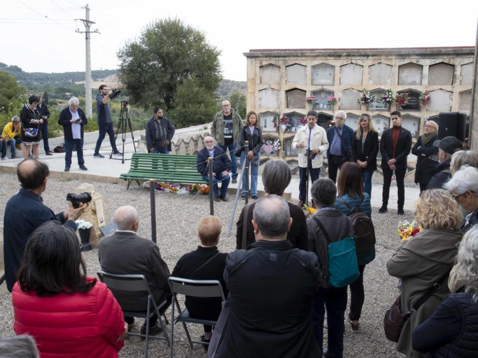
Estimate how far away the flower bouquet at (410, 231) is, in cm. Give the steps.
Edges: (400, 238), (421, 227)
Actual size ≈ 25.4 cm
Size in pixels = √((421 − 400)² + (238 − 227)²) = 24 px
Focal length ≈ 480 px
Distance from the camera = focal length × actual size / size in pixels = 480 × 25.4 / 24 = 508.0 cm
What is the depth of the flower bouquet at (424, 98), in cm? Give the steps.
Edges: (426, 90), (426, 106)
Actual size ≈ 36.1 cm
Size in pixels = 106 − 90 = 16 px
Distance from the camera = focal length × actual size / size in pixels = 480 × 36.1 / 16 = 1083.0 cm
